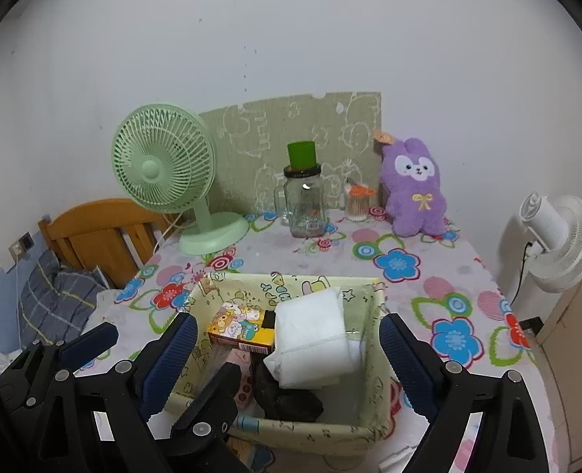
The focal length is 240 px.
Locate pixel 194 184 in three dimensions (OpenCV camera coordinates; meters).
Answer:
(-0.168, -0.093, 0.397)

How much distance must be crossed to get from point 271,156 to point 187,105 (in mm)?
255

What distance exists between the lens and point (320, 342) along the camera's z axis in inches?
7.62

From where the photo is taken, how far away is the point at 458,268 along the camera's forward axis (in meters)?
0.347

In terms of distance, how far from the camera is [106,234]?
71.1 centimetres

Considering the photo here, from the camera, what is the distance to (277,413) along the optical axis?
0.164 metres

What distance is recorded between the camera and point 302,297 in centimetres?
23.3

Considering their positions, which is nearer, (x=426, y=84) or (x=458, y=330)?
(x=458, y=330)

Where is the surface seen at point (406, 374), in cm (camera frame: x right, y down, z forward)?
(4.7, 5.5, 7.9)

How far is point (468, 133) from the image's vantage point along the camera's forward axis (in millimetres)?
450

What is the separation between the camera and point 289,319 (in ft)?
0.722

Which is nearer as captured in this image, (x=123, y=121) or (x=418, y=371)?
(x=418, y=371)

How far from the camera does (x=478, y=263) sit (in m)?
0.347

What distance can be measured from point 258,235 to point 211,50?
0.465 m

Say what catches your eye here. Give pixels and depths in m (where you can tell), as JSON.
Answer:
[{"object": "yellow cartoon box", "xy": [242, 328], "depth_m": 0.234}, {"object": "white floor fan", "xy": [555, 239]}, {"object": "cotton-swab jar", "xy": [359, 205], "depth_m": 0.509}, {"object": "green desk fan", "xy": [167, 168], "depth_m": 0.359}, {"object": "purple plush rabbit", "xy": [416, 187], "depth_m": 0.429}, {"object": "white soft pack", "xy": [313, 334], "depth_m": 0.200}]

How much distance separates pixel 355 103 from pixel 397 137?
0.124m

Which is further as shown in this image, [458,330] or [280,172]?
[280,172]

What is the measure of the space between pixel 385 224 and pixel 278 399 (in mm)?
424
